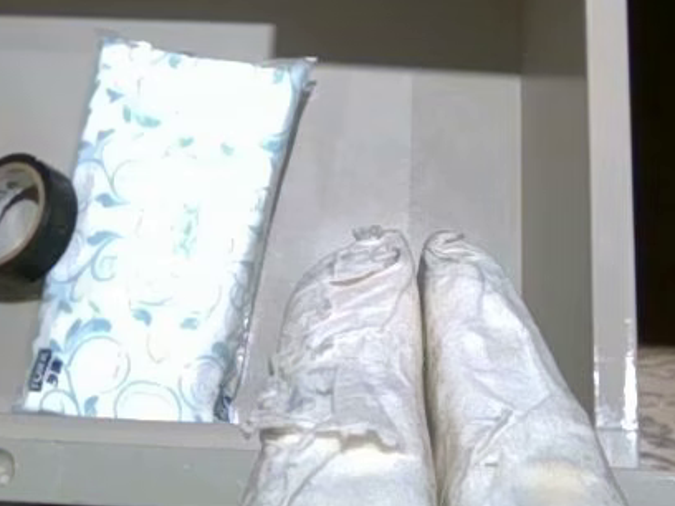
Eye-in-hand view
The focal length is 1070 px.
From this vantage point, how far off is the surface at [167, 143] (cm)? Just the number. 51.8
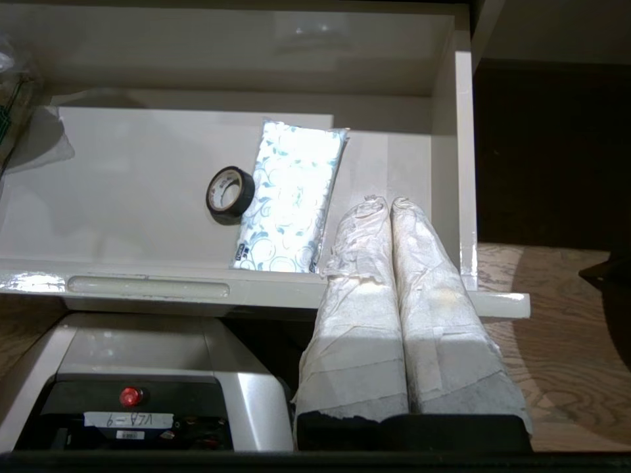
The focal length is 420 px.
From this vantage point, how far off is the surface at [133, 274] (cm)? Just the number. 33.2
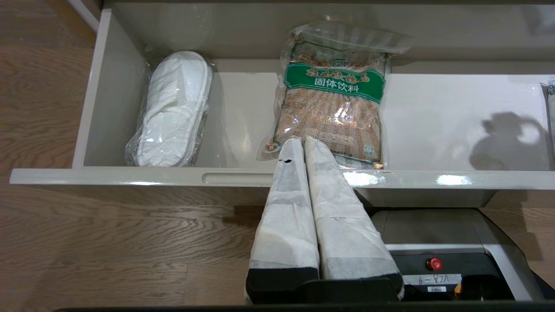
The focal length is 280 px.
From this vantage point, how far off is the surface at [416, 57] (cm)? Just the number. 57.9
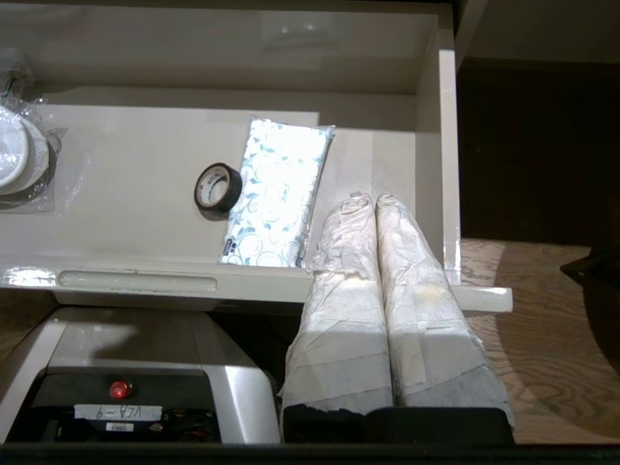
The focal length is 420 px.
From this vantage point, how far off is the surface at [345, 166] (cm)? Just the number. 54.6
